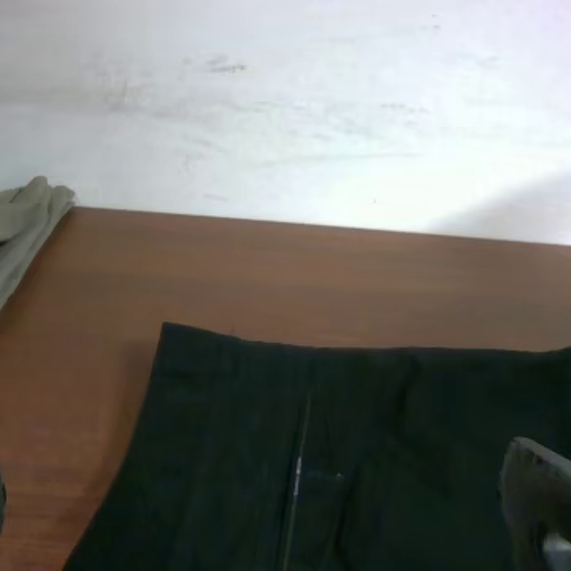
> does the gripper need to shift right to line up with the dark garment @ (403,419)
yes
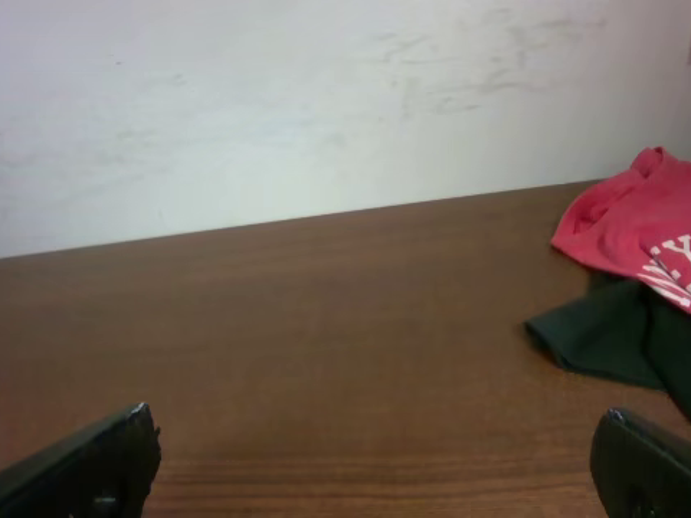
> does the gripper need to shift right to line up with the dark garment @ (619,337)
yes
